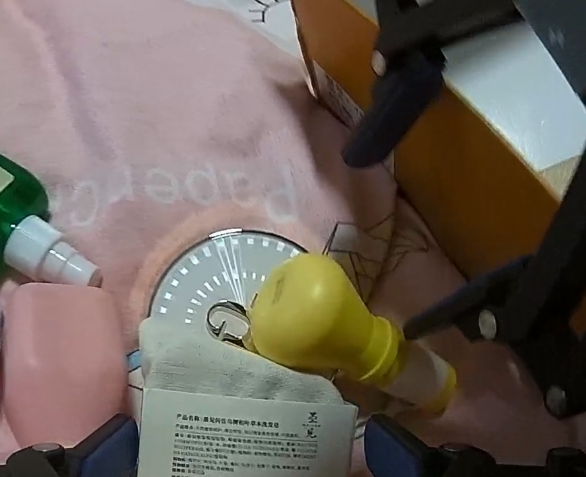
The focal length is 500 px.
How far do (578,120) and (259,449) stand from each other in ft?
0.89

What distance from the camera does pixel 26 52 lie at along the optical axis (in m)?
0.24

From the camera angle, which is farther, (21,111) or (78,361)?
(21,111)

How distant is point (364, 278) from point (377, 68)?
9.8cm

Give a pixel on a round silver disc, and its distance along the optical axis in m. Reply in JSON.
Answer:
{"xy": [208, 279], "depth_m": 0.184}

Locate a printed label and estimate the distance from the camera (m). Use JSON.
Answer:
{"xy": [241, 461], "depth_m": 0.141}

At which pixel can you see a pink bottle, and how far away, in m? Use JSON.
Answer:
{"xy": [64, 354], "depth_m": 0.141}

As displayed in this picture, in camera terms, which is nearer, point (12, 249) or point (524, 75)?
point (12, 249)

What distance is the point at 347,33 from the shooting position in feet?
0.65

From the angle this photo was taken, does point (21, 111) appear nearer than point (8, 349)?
No

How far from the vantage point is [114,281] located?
0.19m

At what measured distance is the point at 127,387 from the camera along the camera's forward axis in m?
0.15

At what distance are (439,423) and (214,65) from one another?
200mm

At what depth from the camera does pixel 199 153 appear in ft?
0.73

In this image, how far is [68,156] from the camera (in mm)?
211

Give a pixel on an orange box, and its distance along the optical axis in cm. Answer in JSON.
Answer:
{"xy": [470, 179], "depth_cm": 18.3}

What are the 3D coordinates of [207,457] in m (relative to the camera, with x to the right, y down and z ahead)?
(-0.025, 0.066, 0.140)

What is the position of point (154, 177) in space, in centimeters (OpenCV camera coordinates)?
(-5.9, -2.7, 21.1)

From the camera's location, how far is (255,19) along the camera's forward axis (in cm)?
30.3

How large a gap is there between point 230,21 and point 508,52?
180 mm

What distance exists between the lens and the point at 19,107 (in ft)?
0.71
